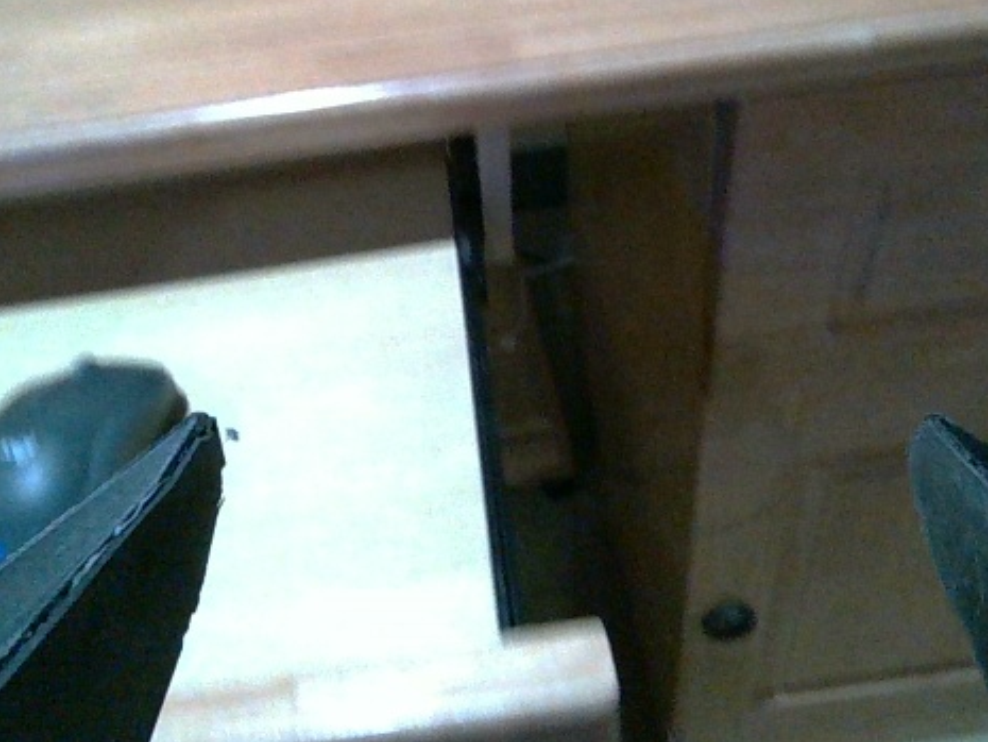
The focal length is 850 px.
What's the left/right, up/down, in/out move that gets the jaws onto the mouse @ <47, 456>? Measure in inches. left by 5.6; down by 4.4; forward by 4.5
